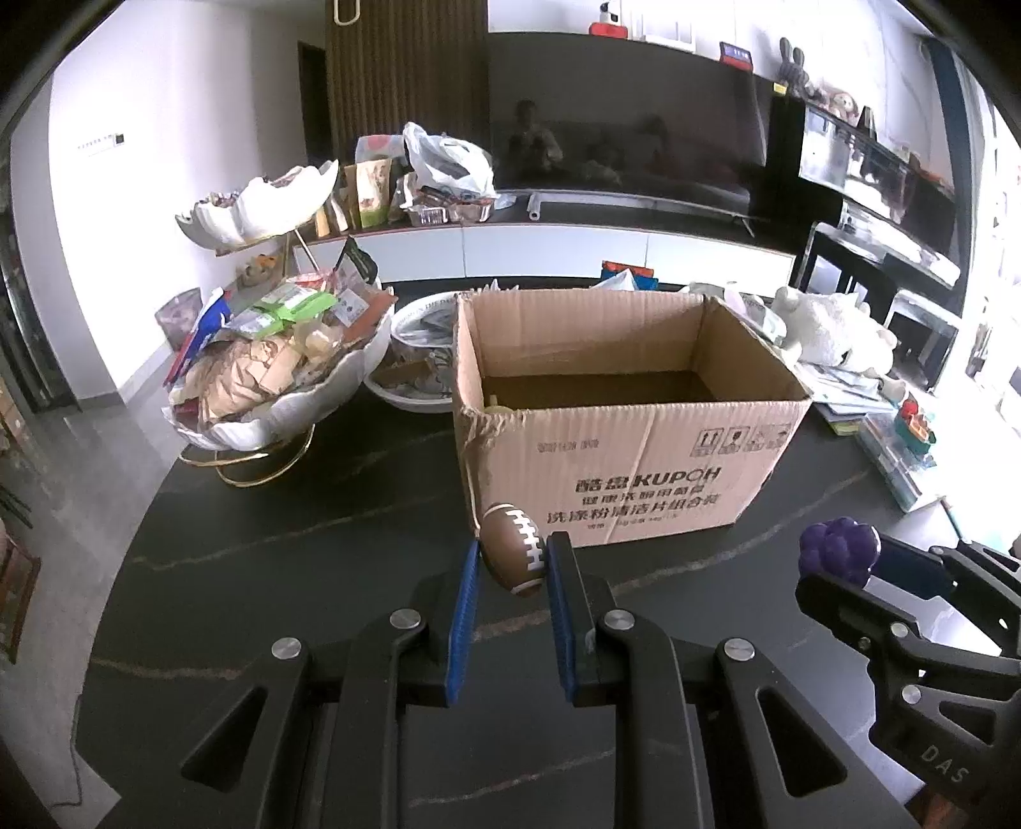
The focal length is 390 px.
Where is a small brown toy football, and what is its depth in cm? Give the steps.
Position in the image: (514, 548)
Opposite edges: (491, 506), (533, 589)
Size in pixels = √((533 − 491)² + (589 − 506)²) = 93 px
Real size ≈ 2.9 cm
Distance from the camera = focal length × real size / size in pixels = 390 × 2.9 / 93 = 12.2 cm
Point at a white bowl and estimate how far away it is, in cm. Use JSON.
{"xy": [415, 352], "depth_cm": 40.4}
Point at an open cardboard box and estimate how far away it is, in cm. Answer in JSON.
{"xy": [638, 465], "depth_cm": 23.3}
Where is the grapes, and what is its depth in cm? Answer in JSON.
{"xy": [839, 548], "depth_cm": 10.5}
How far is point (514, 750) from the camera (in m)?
0.20
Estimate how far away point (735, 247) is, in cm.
116.0
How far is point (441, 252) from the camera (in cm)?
124.9
